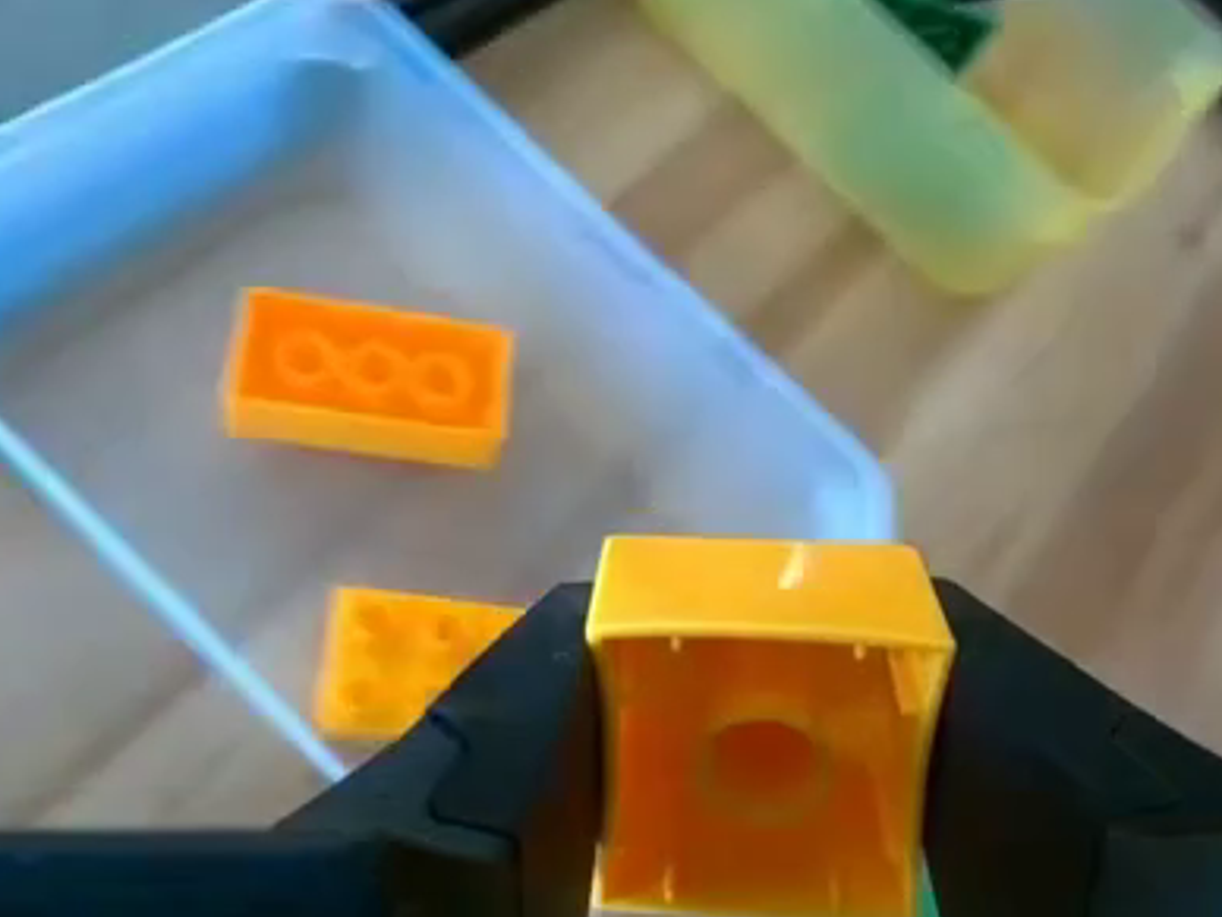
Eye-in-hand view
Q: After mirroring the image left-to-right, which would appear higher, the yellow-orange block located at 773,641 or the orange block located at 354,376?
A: the orange block
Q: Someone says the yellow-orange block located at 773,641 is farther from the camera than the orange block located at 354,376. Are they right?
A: no
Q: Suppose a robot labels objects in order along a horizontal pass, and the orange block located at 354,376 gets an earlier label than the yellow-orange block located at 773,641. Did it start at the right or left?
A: left
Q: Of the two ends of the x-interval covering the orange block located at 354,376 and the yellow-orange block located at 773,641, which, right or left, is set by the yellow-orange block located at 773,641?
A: right
